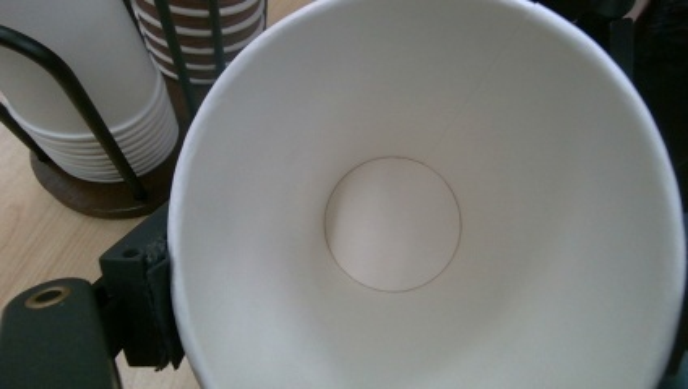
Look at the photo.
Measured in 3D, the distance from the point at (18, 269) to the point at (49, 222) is 3 centimeters.
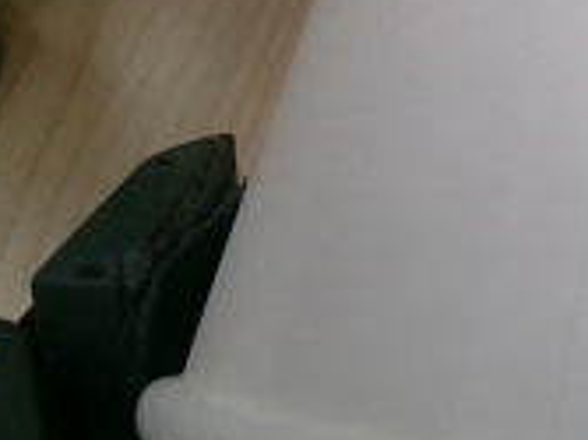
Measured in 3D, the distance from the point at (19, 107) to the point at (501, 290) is 20 centimeters.
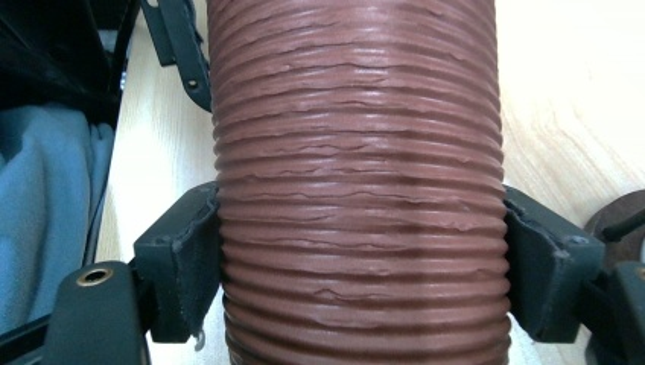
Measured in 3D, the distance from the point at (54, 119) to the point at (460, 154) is 29 centimeters.
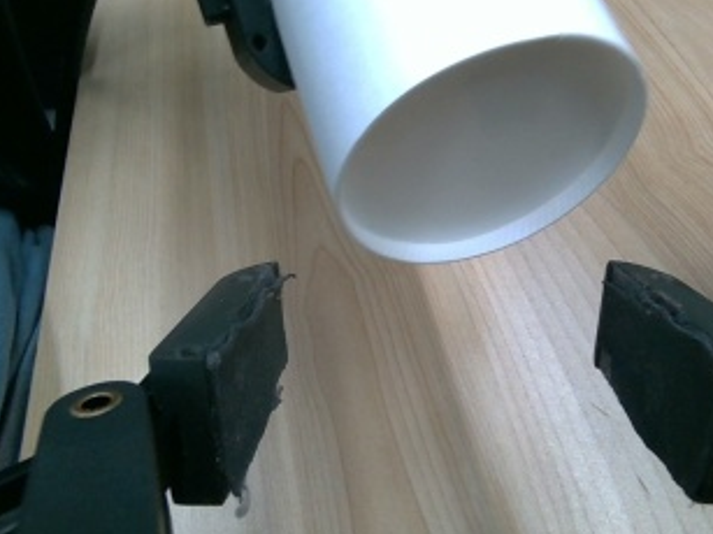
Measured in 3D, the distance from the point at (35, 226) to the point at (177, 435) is 28 centimeters.
